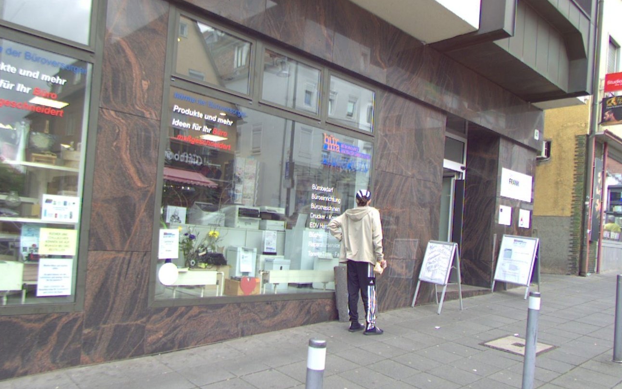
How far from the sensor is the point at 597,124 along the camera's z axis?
1302 centimetres

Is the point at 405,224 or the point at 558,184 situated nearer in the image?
the point at 405,224

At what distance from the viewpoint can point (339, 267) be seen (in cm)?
623

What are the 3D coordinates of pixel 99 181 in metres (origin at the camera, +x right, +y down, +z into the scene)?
(-1.84, -0.11, 3.99)

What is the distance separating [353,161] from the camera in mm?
6476

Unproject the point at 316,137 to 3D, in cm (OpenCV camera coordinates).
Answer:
(10, -114, 1006)

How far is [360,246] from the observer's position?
5820 millimetres

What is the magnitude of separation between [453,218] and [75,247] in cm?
774

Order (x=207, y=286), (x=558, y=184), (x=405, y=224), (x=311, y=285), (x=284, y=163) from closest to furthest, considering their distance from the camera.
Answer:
(x=207, y=286), (x=311, y=285), (x=405, y=224), (x=284, y=163), (x=558, y=184)

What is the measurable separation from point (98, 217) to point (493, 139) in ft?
26.0

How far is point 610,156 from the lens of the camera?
547 inches

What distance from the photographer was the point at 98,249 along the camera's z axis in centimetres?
399

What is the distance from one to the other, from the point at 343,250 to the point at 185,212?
6.91 feet

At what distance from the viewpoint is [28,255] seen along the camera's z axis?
155 inches

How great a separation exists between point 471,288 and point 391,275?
2.44 m

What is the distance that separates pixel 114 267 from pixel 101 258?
0.13 m

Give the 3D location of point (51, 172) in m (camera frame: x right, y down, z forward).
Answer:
(-2.27, -0.19, 3.97)

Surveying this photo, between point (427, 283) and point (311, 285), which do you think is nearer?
point (311, 285)

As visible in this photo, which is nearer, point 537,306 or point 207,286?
point 207,286

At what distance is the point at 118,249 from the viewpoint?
13.5 feet

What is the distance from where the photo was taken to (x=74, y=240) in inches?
154

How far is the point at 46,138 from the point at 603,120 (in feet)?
45.4

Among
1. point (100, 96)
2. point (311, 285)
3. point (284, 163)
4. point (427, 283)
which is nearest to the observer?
point (100, 96)
